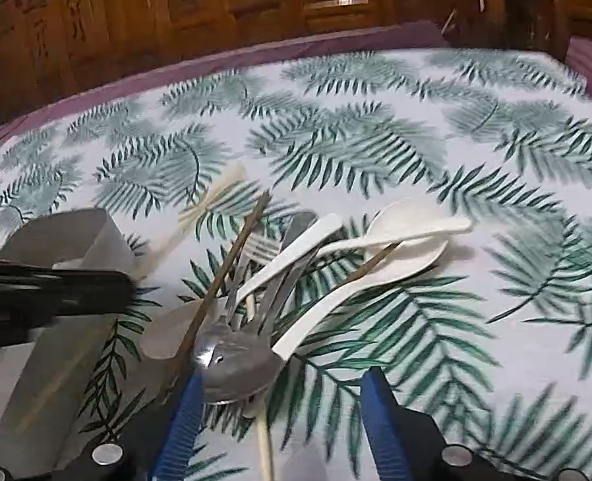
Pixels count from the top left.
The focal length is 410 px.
additional distance the point at column 180, row 210 beyond the leaf-print tablecloth at column 515, row 295 ... 0.136 m.
camera depth of the point at column 527, row 108 ... 0.385 m.
the point at column 219, row 315 distance from the leaf-print tablecloth at column 515, row 295 ... 0.184 m.
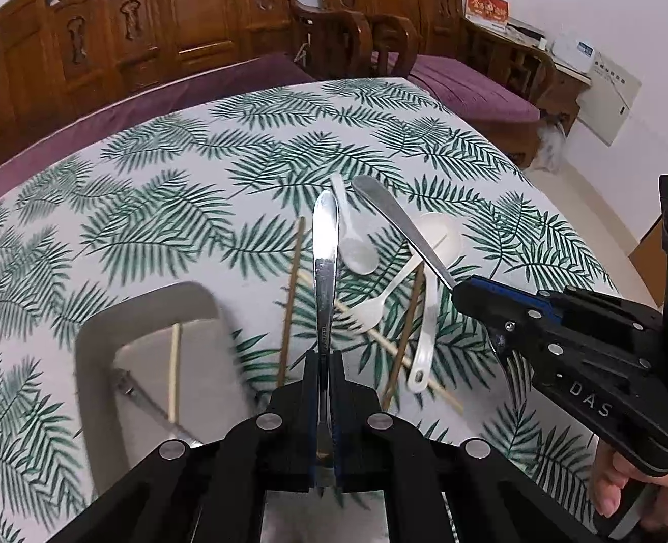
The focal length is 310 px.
camera depth of the leaf-print tablecloth at column 121, row 221 ... 0.312 m.
the pale chopstick at column 174, row 369 distance from the point at column 439, row 156 ... 0.417 m.
